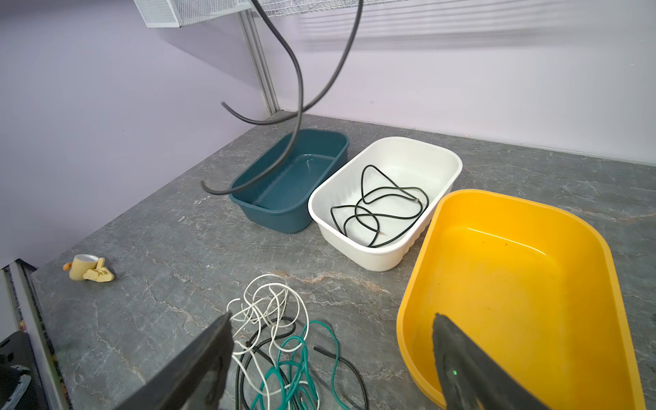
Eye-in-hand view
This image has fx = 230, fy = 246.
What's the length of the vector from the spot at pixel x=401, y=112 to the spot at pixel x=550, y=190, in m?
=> 0.357m
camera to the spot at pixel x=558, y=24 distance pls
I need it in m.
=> 0.383m
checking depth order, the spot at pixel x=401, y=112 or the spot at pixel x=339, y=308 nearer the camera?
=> the spot at pixel x=339, y=308
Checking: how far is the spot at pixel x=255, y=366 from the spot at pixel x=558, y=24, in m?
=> 0.664m
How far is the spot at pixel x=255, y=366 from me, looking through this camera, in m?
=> 0.268m
